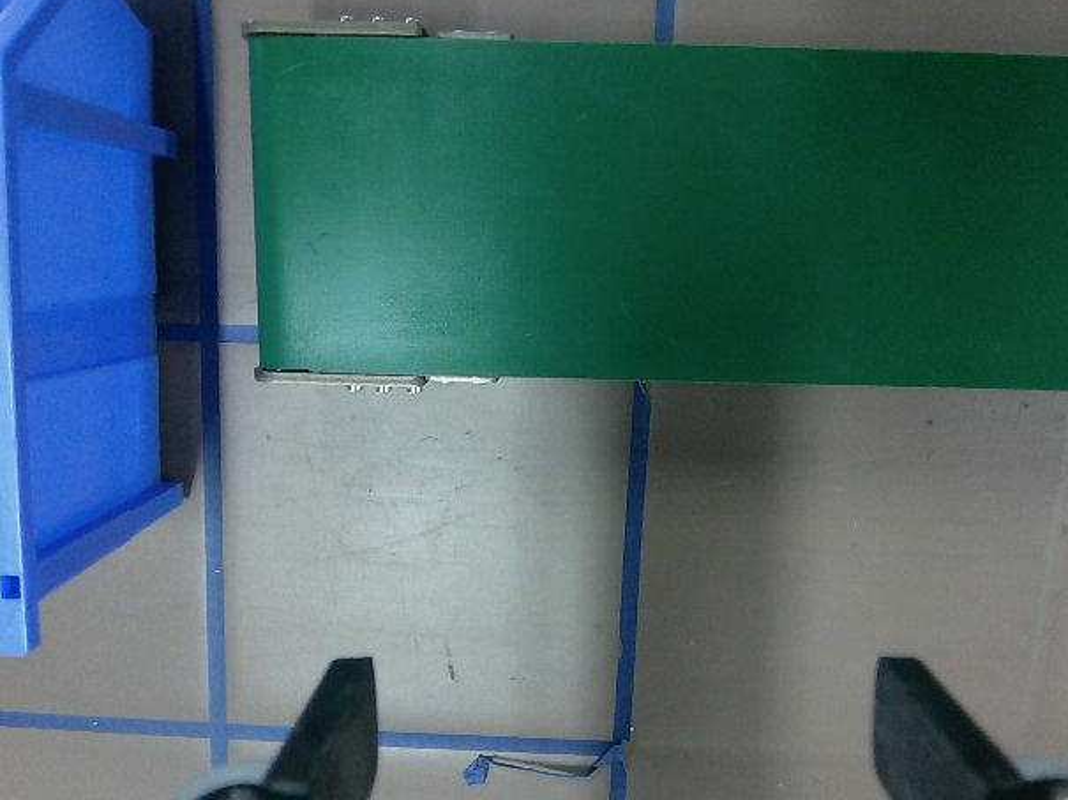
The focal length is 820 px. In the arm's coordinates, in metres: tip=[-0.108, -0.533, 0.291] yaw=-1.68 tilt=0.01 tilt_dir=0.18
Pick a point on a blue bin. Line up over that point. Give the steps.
Blue bin: pixel (83, 490)
Where the gripper would land: (596, 424)
Gap right in the image: about -0.243 m
Gap up in the image: about -0.013 m
Image right, in the arm's axes = (cos(yaw), sin(yaw)) = (cos(-1.68), sin(-1.68)) = (-0.109, -0.994)
Image up, in the arm's axes = (-sin(yaw), cos(yaw)) = (0.994, -0.109)
Move = gap right * image right + gap up * image up = -0.243 * (-0.109, -0.994) + (-0.013) * (0.994, -0.109) = (0.014, 0.243) m
Goal = tip + move = (-0.108, -0.533) + (0.014, 0.243) = (-0.094, -0.290) m
Distance to move = sqrt(0.014^2 + 0.243^2) = 0.243 m
Lined up already (within 0.02 m)? 0.243 >= 0.02, so no
